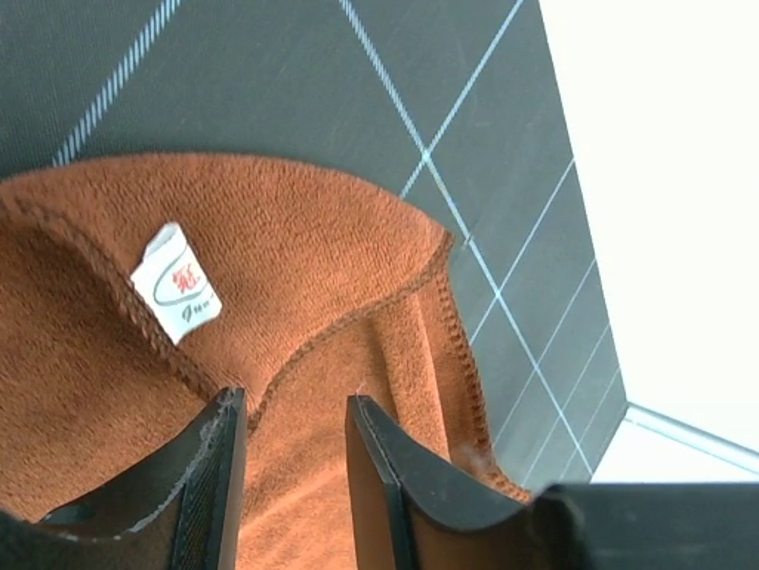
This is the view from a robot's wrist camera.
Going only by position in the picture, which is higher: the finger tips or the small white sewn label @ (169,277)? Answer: the small white sewn label @ (169,277)
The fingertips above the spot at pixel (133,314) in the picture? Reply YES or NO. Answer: NO
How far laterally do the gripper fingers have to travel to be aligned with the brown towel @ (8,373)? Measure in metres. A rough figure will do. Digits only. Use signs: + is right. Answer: -0.06
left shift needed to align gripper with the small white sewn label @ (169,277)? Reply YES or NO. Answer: YES
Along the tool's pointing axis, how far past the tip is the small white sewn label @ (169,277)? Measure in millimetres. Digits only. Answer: 13
